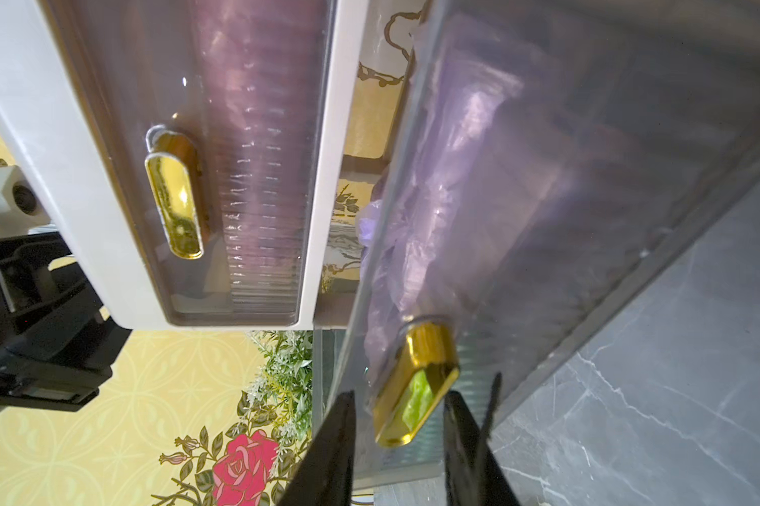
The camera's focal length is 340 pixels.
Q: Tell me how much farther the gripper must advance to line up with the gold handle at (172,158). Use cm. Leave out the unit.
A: 4
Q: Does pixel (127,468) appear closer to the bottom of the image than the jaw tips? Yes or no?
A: yes
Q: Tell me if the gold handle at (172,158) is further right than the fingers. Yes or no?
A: no
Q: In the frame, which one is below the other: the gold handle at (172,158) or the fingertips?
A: the fingertips
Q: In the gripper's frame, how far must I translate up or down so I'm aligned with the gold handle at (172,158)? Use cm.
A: 5 up
